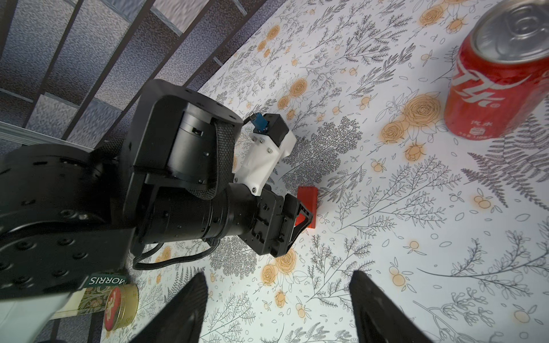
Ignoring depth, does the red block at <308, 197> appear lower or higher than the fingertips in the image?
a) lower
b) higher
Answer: b
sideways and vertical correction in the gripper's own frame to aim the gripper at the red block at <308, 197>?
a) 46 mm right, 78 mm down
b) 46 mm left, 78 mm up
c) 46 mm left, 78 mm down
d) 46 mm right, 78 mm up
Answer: a
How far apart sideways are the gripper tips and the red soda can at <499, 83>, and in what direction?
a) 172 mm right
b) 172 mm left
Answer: a
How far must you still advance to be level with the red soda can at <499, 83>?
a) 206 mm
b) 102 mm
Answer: b
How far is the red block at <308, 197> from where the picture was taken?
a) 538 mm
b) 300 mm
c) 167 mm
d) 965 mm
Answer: b
